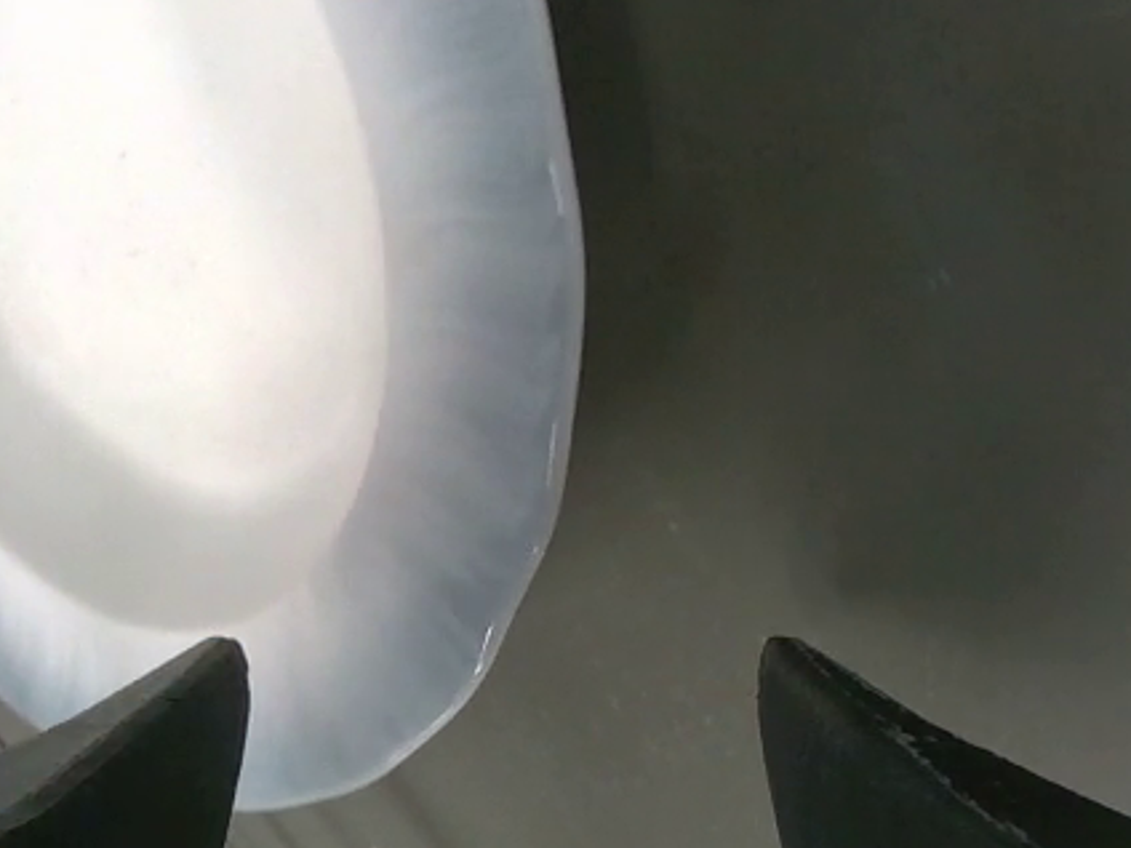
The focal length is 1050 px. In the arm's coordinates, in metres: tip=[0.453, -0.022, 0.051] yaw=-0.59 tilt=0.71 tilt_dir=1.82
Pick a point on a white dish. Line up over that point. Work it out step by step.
White dish: at (129, 204)
Going straight down, the gripper lands at: (501, 659)
Error right in the picture: about -0.092 m
Error up in the picture: about 0.054 m
Picture right, in the arm's axes = (cos(yaw), sin(yaw)) = (cos(-0.59), sin(-0.59)) = (0.831, -0.556)
Picture up, in the arm's axes = (-sin(yaw), cos(yaw)) = (0.556, 0.831)
Move = error right * picture right + error up * picture up = -0.092 * (0.831, -0.556) + 0.054 * (0.556, 0.831) = (-0.046, 0.096) m
Goal = tip + move = (0.453, -0.022) + (-0.046, 0.096) = (0.407, 0.074) m
Length of the move = sqrt((-0.046)^2 + 0.096^2) = 0.106 m
Already lined up (within 0.02 m)? 0.106 >= 0.02, so no
